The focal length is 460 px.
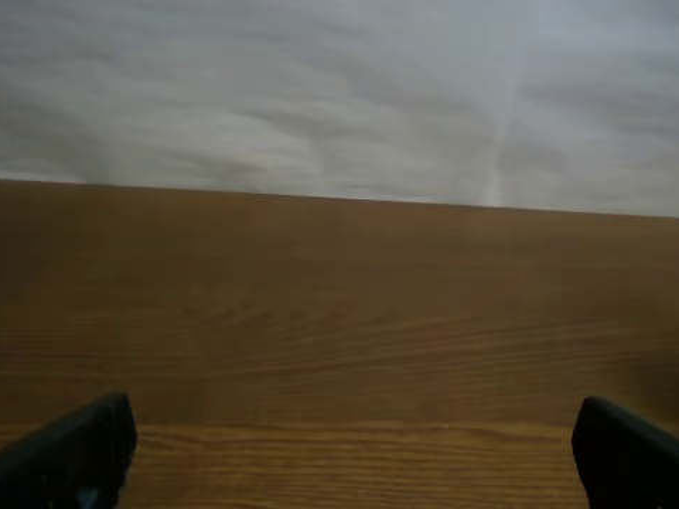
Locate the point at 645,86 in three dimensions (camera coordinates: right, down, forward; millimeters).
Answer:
(402, -220, 590)

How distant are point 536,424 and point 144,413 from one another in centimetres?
26.8

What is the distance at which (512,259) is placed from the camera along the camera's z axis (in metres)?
0.527

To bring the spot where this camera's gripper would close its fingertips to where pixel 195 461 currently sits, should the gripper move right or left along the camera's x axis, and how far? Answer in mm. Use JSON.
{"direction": "left", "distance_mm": 89}

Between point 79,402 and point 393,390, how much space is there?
8.54 inches

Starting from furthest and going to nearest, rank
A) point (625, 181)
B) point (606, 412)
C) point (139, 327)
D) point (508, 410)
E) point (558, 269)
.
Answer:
point (625, 181) > point (558, 269) > point (139, 327) > point (508, 410) > point (606, 412)

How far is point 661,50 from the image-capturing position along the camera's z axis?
56.8 centimetres

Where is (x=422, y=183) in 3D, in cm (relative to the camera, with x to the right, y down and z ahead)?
(11.7, -10.0, 64.3)

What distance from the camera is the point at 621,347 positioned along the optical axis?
0.400 metres

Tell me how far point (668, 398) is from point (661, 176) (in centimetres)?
43.6

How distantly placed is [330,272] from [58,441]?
400 millimetres

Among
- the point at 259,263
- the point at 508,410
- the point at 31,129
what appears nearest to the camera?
the point at 508,410

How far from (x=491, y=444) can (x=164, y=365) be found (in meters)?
0.239

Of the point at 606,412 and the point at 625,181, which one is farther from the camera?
the point at 625,181

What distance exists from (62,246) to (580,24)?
64.4 cm

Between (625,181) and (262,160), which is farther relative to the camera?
(625,181)

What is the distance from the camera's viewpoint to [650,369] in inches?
14.80

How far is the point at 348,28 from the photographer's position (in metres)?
0.541

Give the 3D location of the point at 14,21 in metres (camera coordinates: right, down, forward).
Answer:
(-0.365, -0.262, 0.519)

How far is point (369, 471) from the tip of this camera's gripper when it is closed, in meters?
0.207

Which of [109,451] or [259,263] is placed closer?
[109,451]

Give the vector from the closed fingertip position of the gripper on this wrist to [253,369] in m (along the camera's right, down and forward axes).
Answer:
(-0.066, 0.051, 0.250)

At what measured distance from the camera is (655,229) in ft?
2.085

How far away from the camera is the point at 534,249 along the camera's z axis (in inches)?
21.77

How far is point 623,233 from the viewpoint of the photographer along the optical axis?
2.023ft

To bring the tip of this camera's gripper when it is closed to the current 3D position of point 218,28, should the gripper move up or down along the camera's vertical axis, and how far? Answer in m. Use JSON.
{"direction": "up", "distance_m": 0.298}

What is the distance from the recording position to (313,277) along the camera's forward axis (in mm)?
461
